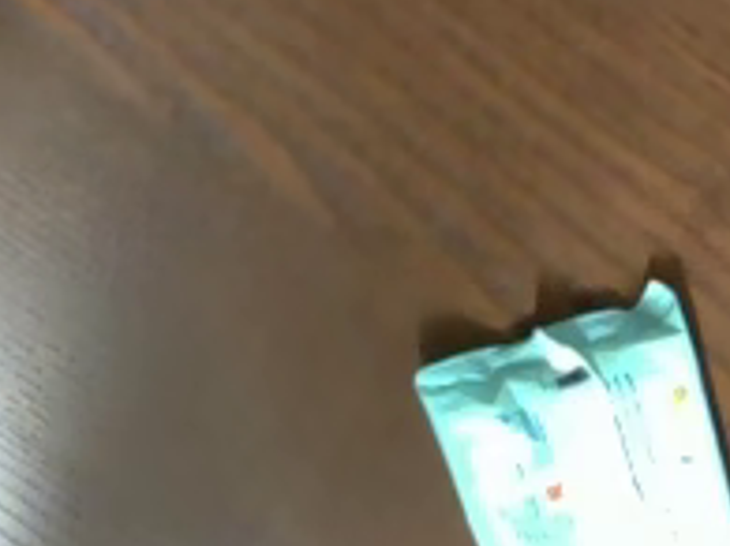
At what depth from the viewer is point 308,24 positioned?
368 millimetres

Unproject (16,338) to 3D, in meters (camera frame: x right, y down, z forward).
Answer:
(-0.108, 0.020, 0.368)

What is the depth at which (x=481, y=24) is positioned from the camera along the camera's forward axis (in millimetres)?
377

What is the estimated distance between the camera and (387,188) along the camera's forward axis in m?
0.38

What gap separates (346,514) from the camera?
1.302 feet

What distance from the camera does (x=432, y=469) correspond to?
398 millimetres

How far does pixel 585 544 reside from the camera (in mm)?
390

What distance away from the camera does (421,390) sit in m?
0.38

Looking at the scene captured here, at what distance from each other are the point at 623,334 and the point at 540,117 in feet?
0.23

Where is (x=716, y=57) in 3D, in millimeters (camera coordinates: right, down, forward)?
(106, -66, 391)

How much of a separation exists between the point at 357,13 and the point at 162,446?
0.15m

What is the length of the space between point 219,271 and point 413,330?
0.06 metres

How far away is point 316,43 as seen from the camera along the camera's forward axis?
36.9 cm

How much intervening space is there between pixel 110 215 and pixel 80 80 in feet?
0.14

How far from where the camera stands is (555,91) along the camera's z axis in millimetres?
384

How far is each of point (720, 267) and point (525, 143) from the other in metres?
0.07

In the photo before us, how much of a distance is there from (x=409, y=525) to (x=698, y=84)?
165 mm

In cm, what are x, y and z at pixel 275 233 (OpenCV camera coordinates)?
(-2.9, -1.2, 37.7)
